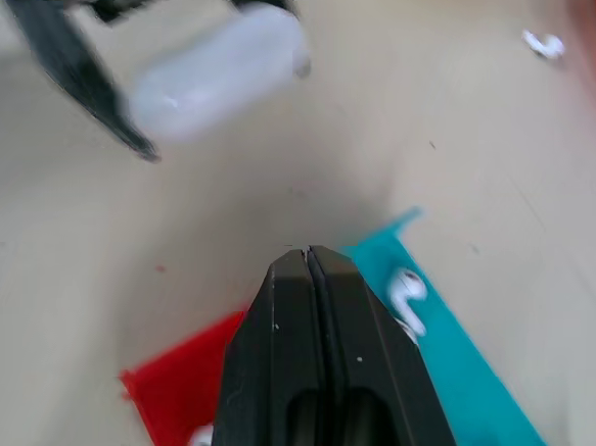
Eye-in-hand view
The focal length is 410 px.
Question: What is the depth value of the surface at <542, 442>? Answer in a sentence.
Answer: The distance from the camera to the surface at <542, 442> is 18.8 centimetres.

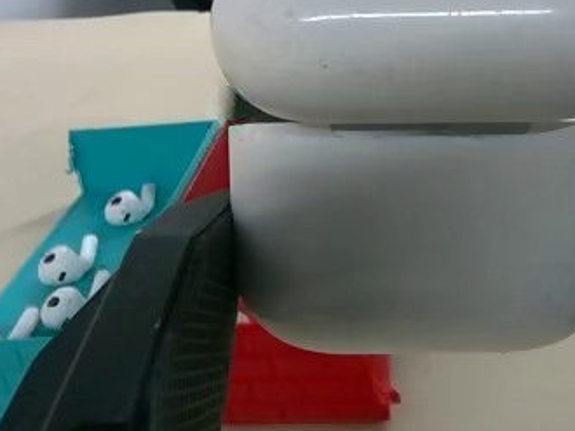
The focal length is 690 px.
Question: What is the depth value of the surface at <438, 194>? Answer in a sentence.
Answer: The distance from the camera to the surface at <438, 194> is 8.2 centimetres.

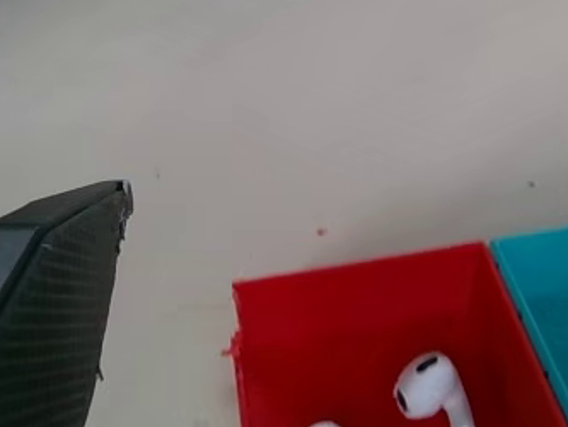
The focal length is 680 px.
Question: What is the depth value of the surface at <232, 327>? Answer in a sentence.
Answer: The distance from the camera to the surface at <232, 327> is 22.6 centimetres.

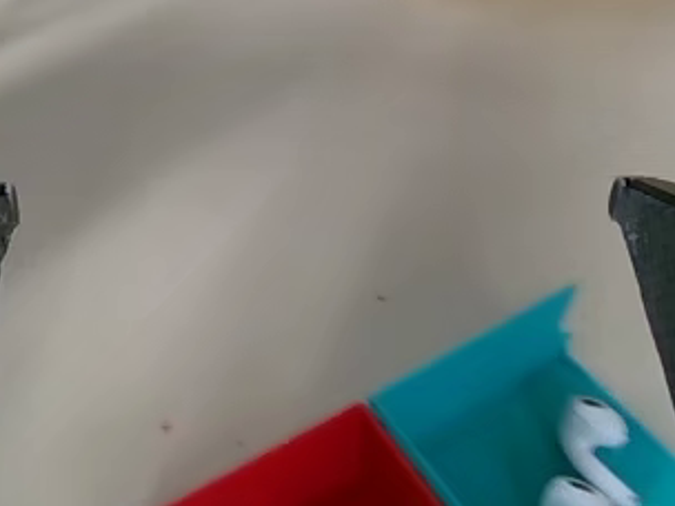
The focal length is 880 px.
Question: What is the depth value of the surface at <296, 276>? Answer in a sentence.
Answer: The distance from the camera to the surface at <296, 276> is 30.8 centimetres.

